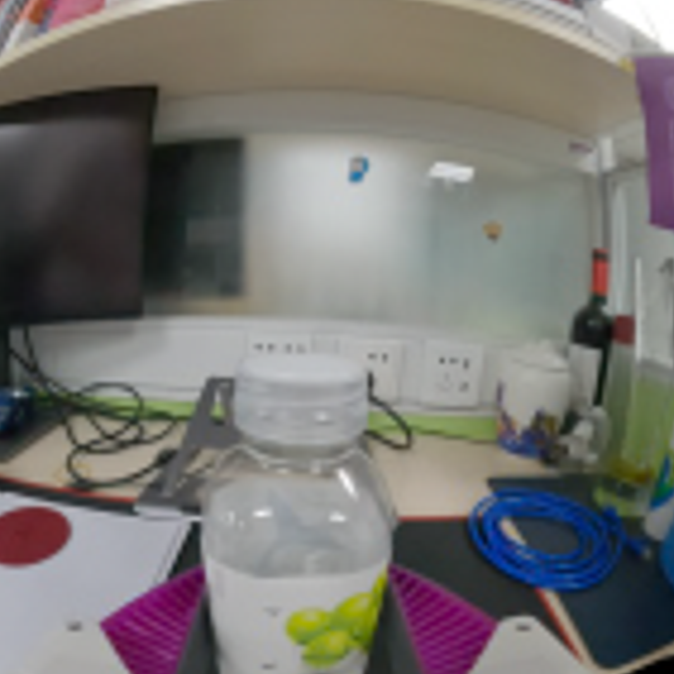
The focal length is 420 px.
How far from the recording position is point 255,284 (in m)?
0.555

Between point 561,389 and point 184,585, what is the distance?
0.463 m

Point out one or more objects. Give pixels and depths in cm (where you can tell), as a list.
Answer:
- blue coiled cable (552, 537)
- dark bottle (604, 327): 46.8 cm
- black monitor (7, 212): 39.2 cm
- white desk (432, 489): 40.8 cm
- clear plastic bottle (293, 537)
- white power strip (427, 365): 54.3 cm

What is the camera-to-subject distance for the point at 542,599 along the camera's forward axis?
0.233m

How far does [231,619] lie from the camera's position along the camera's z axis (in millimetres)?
93

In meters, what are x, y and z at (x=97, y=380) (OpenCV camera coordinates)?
(-0.347, 0.054, 0.537)

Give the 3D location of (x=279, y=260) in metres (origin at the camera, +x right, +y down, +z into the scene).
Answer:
(-0.075, -0.104, 0.552)

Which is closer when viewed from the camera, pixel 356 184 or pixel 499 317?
pixel 356 184

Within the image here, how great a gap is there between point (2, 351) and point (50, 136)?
31.9 centimetres

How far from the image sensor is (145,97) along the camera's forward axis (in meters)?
0.431

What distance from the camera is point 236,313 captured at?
0.560 metres

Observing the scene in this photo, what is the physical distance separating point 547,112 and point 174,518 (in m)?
0.660

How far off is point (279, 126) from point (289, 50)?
0.454 ft

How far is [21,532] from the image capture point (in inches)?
9.39

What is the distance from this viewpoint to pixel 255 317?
55.3 centimetres

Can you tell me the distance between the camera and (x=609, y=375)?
45.1 centimetres

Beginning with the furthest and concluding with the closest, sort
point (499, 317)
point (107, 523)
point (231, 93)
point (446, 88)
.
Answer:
point (499, 317) → point (231, 93) → point (446, 88) → point (107, 523)

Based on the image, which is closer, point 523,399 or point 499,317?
point 523,399
